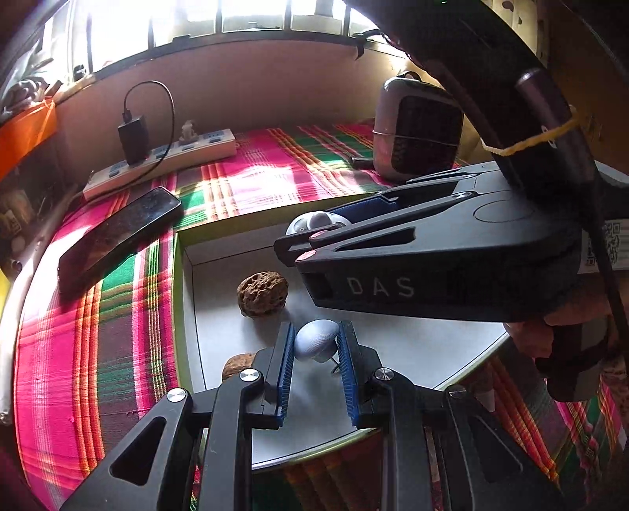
Input: Wedging a spacer between the walnut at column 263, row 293 and the black phone, should it be placed just left or right of the black phone in the image?
Output: right
Input: If the walnut and the black phone swapped places, would the walnut look smaller to the camera afterward?
Output: yes
Input: In the camera's image, would moving the walnut straight to the right head it toward the black phone?
Output: no
Input: Moving at the same steady speed straight from the camera, which could the gripper reach first, the black phone or the walnut?
Output: the walnut
